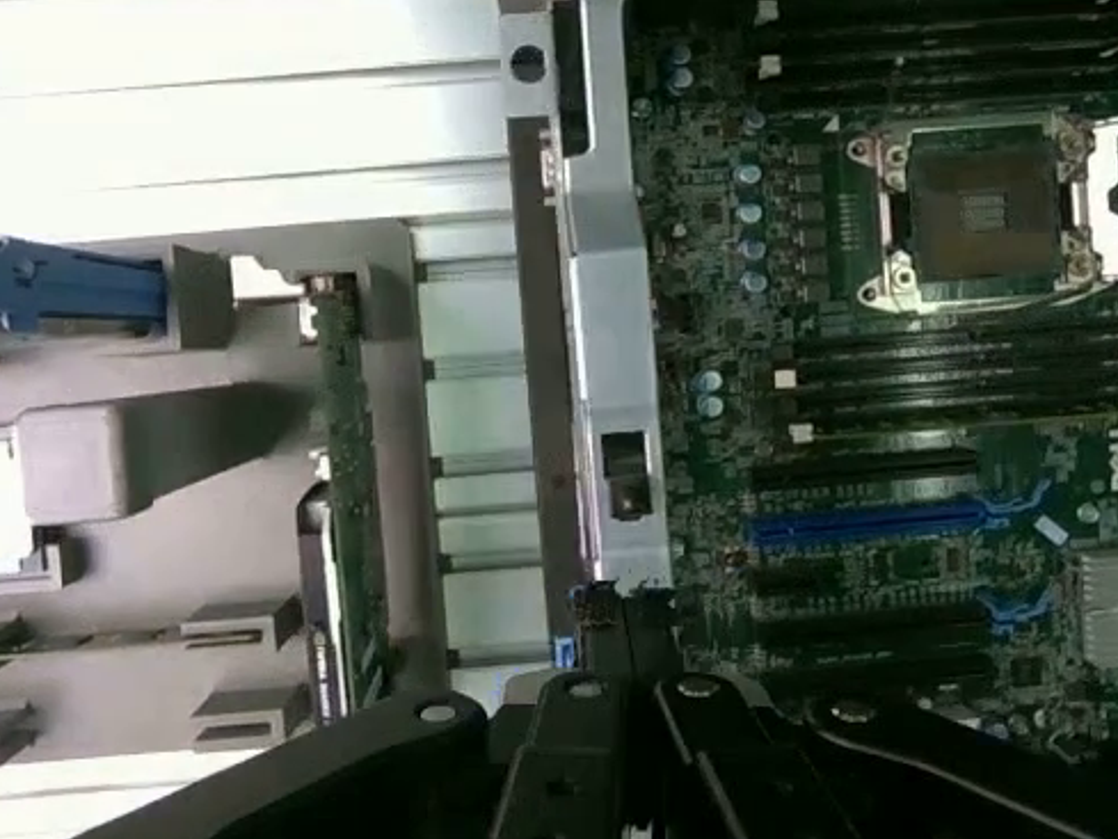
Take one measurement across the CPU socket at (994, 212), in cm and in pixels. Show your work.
Actual span ≈ 8.1 cm
Edge pixels: (879, 220), (1084, 206)
Span in pixels = √((1084 - 879)² + (220 - 206)²) = 205 px
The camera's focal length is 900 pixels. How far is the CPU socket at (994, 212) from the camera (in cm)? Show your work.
Distance = focal length · actual span / span in pixels = 900 · 8.1 / 205 = 35.6 cm
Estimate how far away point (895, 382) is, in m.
0.349
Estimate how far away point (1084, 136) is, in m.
0.345
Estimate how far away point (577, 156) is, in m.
0.213
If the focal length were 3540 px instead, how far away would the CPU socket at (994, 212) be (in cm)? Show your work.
Distance = focal length · actual span / span in pixels = 3540 · 8.1 / 205 = 139.9 cm
